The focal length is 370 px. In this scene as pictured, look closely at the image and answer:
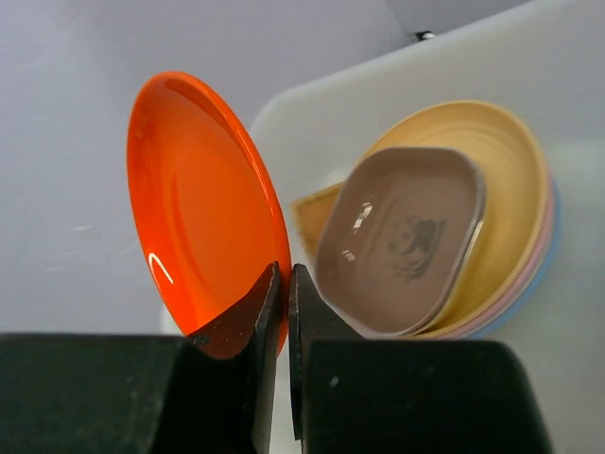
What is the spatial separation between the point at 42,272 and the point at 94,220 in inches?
3.26

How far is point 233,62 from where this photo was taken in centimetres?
45.6

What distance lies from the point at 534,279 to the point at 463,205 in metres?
0.07

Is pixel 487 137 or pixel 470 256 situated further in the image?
pixel 487 137

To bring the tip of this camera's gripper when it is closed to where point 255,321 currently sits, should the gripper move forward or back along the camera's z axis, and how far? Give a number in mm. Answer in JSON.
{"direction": "back", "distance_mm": 62}

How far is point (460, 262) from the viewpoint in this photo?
23.5 centimetres

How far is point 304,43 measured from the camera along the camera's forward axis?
0.50 meters

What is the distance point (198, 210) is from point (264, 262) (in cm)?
6.1

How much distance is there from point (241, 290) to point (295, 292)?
88mm

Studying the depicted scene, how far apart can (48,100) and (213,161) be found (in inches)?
11.83

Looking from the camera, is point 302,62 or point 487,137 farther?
point 302,62

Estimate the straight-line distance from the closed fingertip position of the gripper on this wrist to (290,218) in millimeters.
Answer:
321

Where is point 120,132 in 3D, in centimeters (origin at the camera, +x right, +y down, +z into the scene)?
(-20.7, -11.4, 41.8)

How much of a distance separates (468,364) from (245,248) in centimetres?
15.7

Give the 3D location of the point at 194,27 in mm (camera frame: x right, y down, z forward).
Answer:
(-124, -234, 420)

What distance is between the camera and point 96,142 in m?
0.41

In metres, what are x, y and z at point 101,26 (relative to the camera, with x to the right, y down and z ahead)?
(-0.206, -0.212, 0.375)

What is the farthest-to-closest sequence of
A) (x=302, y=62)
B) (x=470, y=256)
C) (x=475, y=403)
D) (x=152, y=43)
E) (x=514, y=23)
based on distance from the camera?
(x=302, y=62) > (x=152, y=43) > (x=514, y=23) > (x=470, y=256) > (x=475, y=403)

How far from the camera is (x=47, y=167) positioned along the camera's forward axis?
15.49 inches

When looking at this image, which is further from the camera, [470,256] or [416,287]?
[416,287]

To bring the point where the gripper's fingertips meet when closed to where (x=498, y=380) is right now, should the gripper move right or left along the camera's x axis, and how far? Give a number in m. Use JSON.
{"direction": "right", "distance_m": 0.023}

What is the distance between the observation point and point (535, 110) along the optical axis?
0.955 ft

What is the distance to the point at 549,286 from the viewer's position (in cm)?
27.7

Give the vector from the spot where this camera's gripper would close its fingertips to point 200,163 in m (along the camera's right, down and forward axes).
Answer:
(-0.048, -0.053, 0.046)

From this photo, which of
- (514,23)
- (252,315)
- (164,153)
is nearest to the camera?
(252,315)

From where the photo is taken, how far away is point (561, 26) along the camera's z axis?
9.66 inches

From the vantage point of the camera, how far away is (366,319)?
0.935 ft
